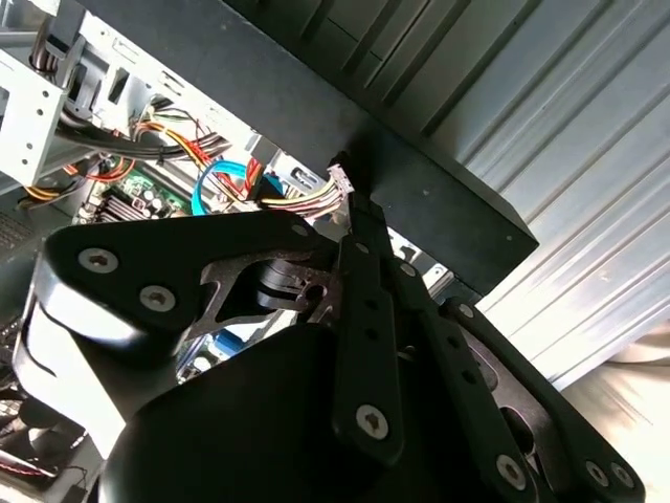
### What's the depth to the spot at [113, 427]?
6.8 centimeters.

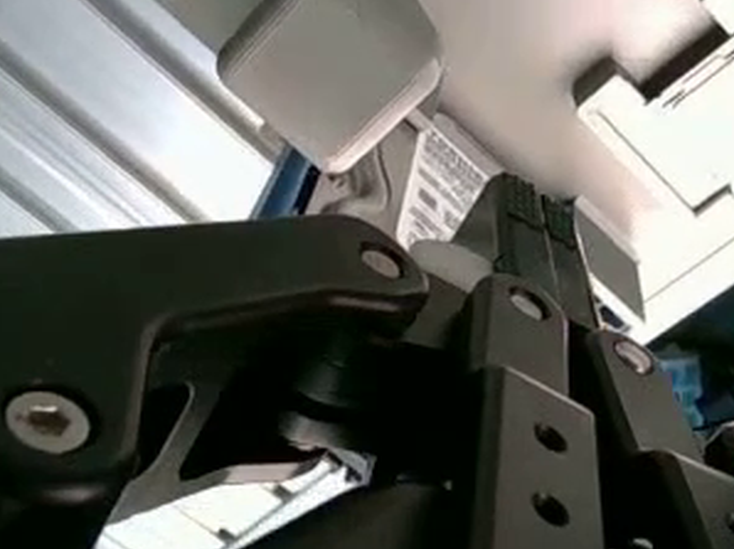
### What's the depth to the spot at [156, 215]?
35.3 centimeters.

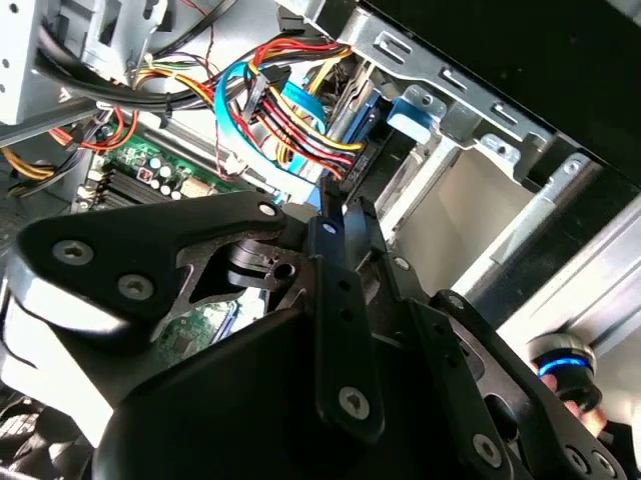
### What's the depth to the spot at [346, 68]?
25.6 centimeters.

